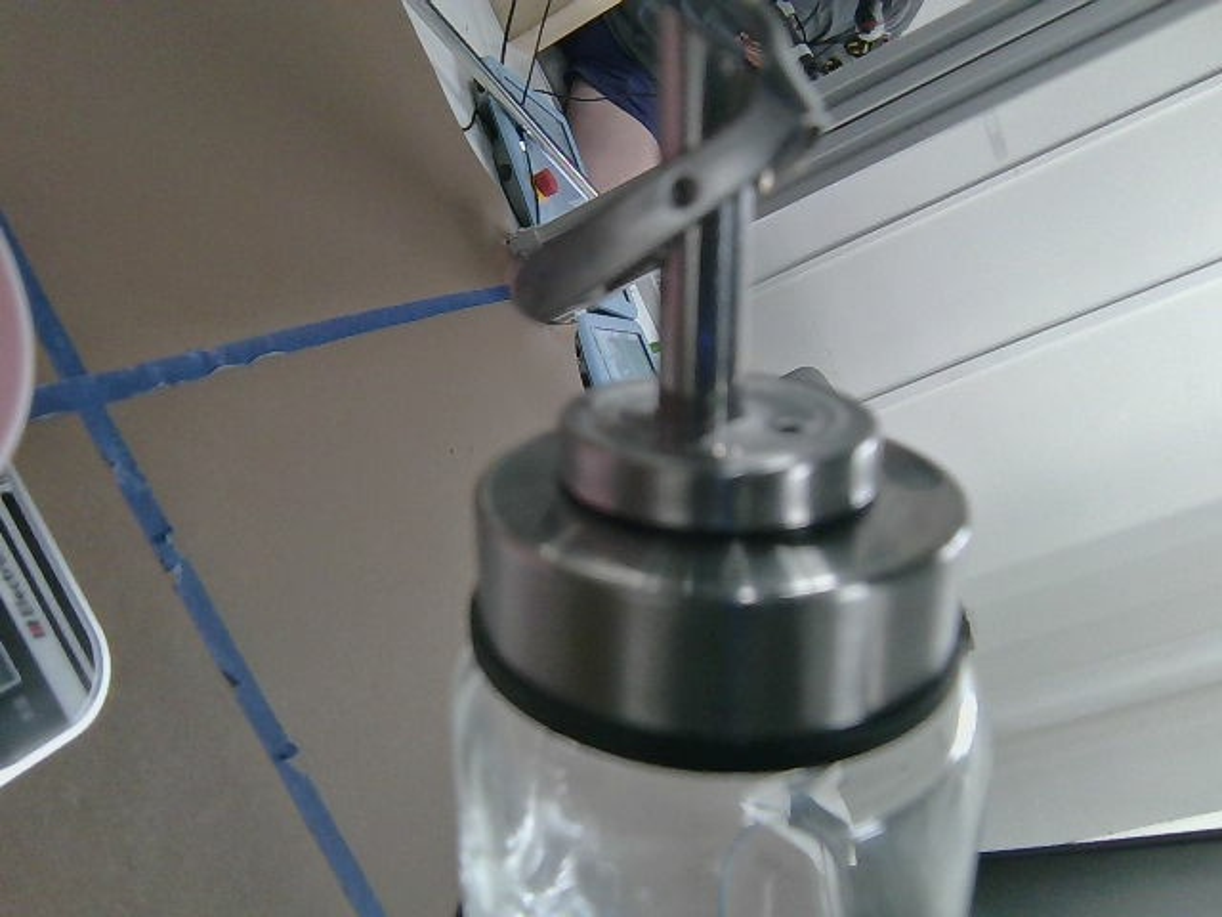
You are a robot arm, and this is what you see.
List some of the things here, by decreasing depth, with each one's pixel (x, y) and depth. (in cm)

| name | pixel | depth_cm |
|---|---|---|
| silver digital scale | [54, 654] | 20.7 |
| pink bowl | [16, 341] | 11.4 |

